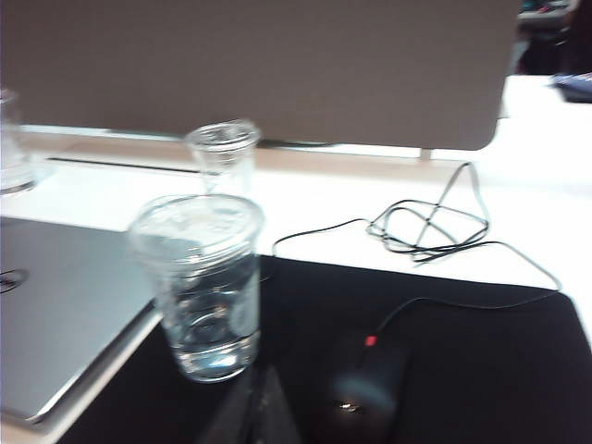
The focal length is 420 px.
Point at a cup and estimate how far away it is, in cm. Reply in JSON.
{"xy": [191, 240], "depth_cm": 27.1}
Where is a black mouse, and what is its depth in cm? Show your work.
Pixel: (354, 401)
Opposite edges: (315, 382), (400, 399)
Span in the image = sqrt((400 - 315)**2 + (399 - 382)**2) = 87 px
Actual span ~ 5.7 cm
Depth = focal length * actual span / span in the image = 420 * 5.7 / 87 = 27.5 cm
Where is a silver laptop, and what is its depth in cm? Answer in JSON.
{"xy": [75, 289], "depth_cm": 41.0}
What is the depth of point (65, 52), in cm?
82.6
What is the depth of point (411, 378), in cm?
31.6
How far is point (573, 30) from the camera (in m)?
2.570
